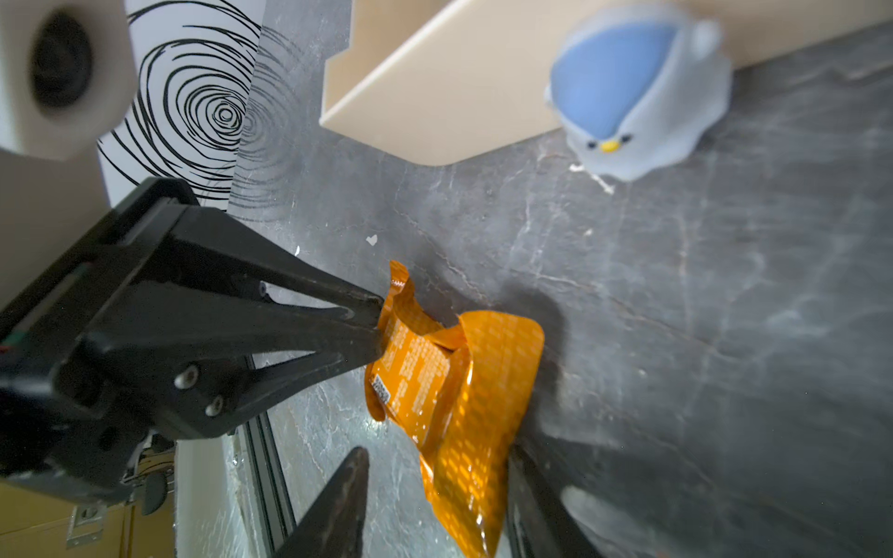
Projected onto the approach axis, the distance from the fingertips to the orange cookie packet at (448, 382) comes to 1 centimetre.
